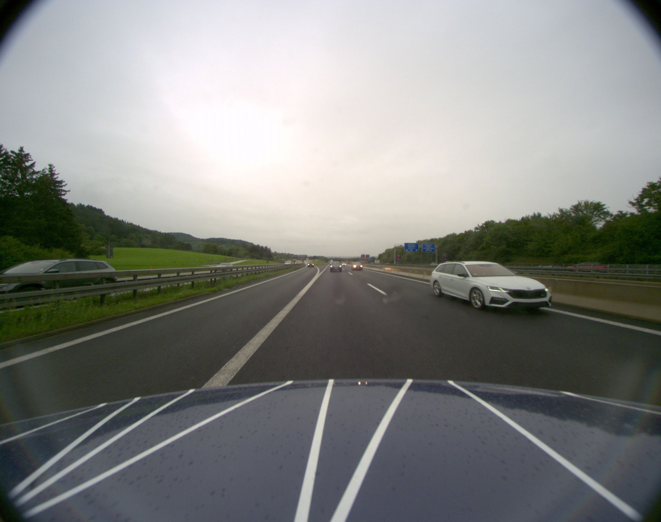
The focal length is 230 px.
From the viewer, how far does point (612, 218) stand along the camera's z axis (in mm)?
43931

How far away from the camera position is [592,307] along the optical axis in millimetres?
6559

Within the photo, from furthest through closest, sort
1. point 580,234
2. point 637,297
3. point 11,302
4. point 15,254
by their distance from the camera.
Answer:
point 580,234 > point 15,254 > point 637,297 > point 11,302

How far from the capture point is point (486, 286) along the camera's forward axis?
7.59 meters

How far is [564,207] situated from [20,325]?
244ft

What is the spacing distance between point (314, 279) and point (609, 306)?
1762 centimetres

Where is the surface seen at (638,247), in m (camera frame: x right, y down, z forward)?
(44.38, -2.32, 33.62)

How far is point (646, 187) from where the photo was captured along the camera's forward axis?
1419 inches

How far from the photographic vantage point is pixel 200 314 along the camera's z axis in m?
7.82

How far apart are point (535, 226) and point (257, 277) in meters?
63.9

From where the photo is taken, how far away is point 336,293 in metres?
12.0

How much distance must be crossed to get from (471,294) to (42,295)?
12816mm

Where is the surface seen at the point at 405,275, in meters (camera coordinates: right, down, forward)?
(7.31, 1.15, 23.11)

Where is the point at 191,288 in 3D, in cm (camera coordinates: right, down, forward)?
(-801, 143, 1324)

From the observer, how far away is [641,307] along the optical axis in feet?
18.2

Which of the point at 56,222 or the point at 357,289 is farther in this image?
the point at 56,222

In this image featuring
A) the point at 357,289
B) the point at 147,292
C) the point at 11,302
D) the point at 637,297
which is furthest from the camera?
the point at 357,289

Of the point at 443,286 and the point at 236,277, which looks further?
the point at 236,277

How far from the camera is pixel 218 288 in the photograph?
14.3m

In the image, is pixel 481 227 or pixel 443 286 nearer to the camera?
pixel 443 286

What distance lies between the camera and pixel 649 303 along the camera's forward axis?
5.42m

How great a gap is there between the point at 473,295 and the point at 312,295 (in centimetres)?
686

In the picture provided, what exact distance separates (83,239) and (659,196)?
3629 inches
